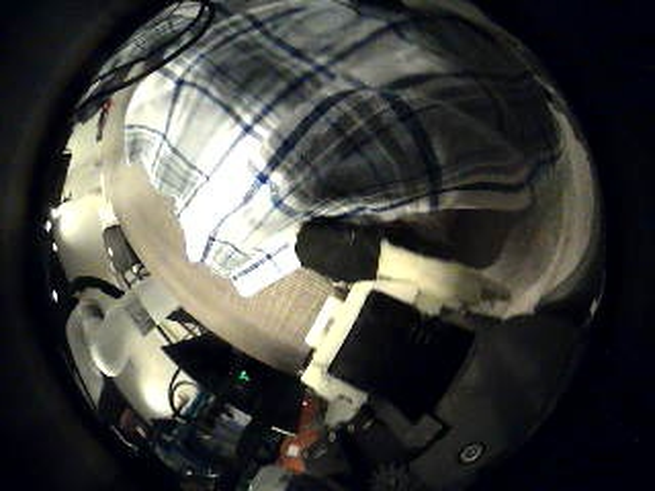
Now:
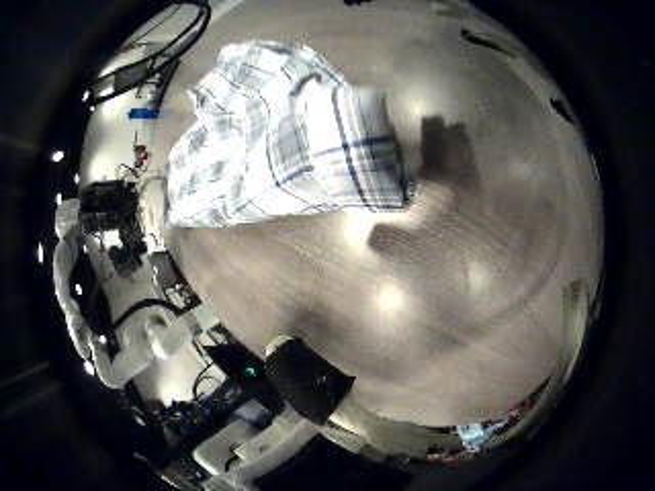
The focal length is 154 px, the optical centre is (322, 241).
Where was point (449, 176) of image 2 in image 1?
moved
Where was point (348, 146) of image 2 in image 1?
moved
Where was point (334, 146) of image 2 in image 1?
moved
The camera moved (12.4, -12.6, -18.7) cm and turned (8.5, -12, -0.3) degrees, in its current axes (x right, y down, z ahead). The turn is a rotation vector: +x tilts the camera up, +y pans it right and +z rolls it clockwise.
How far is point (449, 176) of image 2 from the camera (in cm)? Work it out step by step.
Match in image 1: it moved, so can't triangulate
Depth ≈ 8.4 cm
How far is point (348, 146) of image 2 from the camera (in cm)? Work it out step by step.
Match in image 1: it moved, so can't triangulate
Depth ≈ 5.8 cm
